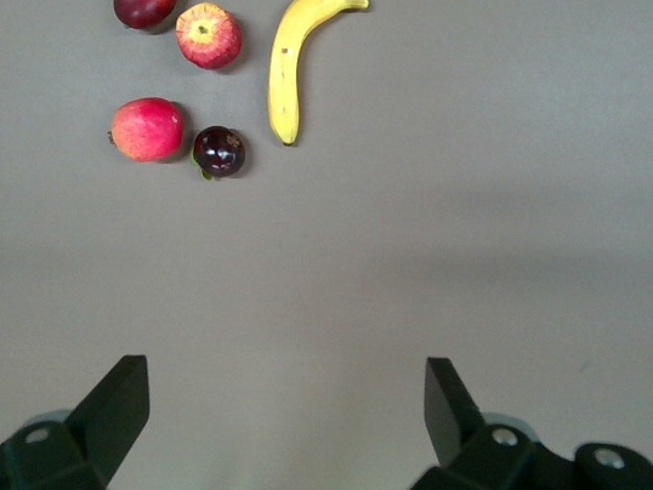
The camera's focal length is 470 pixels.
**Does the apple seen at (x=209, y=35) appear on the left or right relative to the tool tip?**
Left

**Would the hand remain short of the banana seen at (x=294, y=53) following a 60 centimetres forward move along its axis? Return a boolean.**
False

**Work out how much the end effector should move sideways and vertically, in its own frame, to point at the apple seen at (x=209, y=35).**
10.5 centimetres left, then 21.3 centimetres up

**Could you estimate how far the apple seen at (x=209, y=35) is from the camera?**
50.6 centimetres

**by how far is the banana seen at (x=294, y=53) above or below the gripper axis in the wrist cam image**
19.8 centimetres up

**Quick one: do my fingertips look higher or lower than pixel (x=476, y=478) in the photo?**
Higher

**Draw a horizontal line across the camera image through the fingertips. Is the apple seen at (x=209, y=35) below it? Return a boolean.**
False

